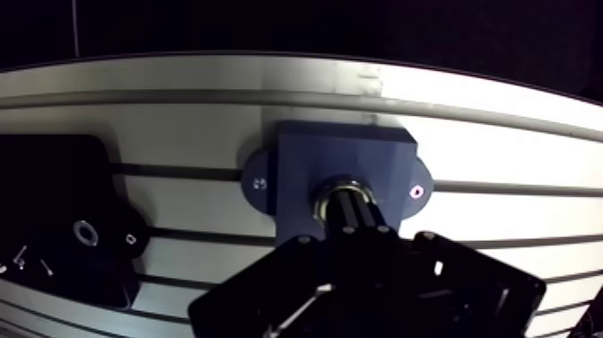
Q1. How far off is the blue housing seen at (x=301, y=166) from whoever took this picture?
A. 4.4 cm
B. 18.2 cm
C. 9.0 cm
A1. B

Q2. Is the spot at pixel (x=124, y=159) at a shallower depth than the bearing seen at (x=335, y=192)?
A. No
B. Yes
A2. A

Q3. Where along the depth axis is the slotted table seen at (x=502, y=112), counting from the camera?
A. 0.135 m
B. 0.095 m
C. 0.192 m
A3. C

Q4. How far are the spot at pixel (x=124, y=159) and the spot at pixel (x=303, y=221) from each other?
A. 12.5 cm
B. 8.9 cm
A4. A

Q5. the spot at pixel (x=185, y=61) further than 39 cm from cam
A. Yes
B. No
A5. B

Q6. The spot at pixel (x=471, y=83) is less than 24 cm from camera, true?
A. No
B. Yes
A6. B

